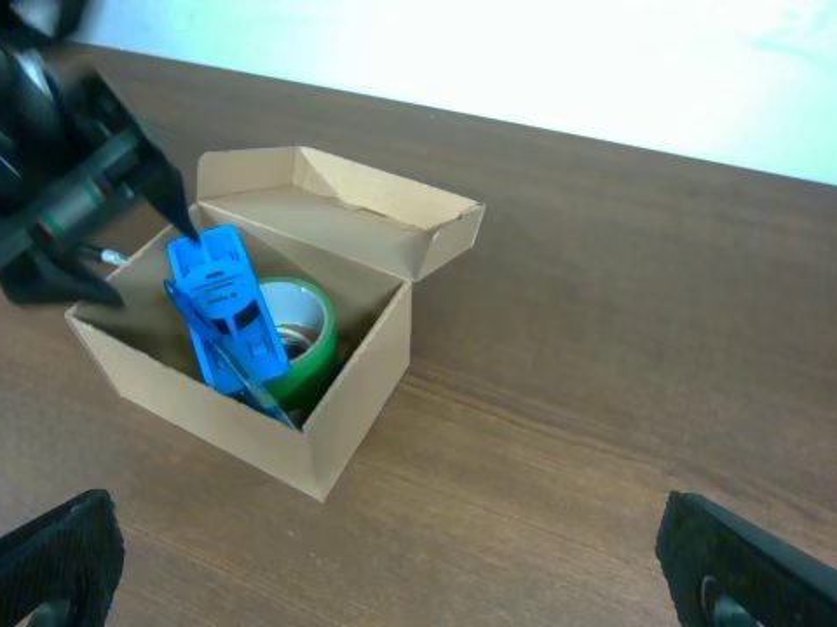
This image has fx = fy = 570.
Q1. If the image were rotated 180 degrees, which side would the blue case at 211,267 be on, right or left?
A1. Right

Q2. From the wrist camera's view, if the gripper slides left, is it moving away from or toward the green tape roll at 300,307?
A2. Toward

